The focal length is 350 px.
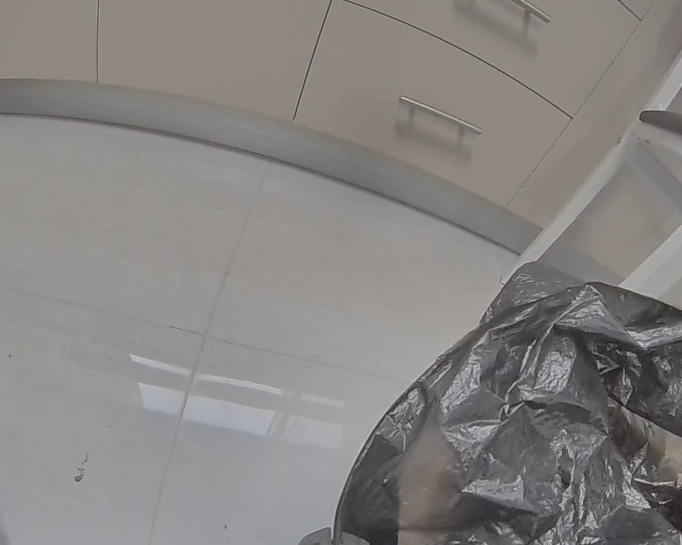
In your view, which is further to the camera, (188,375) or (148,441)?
(188,375)

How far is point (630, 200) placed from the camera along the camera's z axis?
0.636m

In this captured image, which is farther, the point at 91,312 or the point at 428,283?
the point at 428,283

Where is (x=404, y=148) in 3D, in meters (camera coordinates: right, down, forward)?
(0.116, -0.231, 0.645)

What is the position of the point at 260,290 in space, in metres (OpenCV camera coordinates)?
(-0.107, 0.022, 0.464)

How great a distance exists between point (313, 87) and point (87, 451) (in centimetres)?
60.8

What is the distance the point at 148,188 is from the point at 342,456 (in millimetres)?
512

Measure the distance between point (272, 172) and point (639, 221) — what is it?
2.643 ft

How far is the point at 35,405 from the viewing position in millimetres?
256

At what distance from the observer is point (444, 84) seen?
1.844ft

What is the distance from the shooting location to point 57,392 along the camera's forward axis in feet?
0.899

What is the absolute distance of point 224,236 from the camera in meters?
0.516

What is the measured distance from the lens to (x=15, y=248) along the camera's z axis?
0.372 metres

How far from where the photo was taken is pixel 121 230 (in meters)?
0.456

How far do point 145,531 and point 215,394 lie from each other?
0.154m

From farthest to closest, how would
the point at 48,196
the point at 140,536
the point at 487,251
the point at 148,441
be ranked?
the point at 487,251 → the point at 48,196 → the point at 148,441 → the point at 140,536

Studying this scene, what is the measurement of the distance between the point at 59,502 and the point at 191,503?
125 mm

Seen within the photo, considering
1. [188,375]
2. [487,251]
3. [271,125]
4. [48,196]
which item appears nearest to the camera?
[188,375]

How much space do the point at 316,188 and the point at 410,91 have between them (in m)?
0.251

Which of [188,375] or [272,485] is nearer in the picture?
[272,485]

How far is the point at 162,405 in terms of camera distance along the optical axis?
12.14 inches

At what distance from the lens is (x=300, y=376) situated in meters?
0.389

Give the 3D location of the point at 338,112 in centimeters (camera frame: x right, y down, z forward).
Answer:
(-0.3, -28.2, 60.7)
